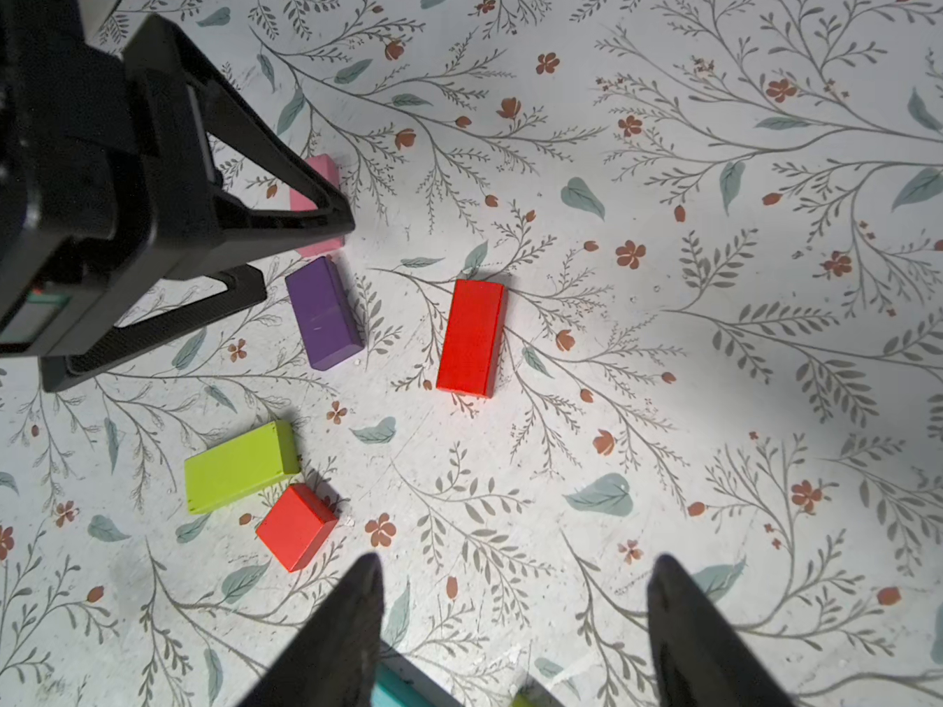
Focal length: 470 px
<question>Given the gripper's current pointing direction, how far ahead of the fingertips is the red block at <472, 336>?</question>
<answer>6.5in</answer>
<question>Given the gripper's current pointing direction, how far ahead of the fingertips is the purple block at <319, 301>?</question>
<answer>7.7in</answer>
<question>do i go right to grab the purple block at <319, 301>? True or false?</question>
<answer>false</answer>
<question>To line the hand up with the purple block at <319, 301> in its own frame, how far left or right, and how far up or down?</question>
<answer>4.9in left, then 1.3in down</answer>
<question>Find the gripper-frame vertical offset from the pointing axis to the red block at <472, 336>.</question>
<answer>1.6in down</answer>
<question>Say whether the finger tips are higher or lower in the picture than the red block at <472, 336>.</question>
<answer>lower</answer>
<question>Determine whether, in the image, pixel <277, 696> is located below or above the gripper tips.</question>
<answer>below</answer>
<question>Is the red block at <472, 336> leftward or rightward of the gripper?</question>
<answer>left</answer>
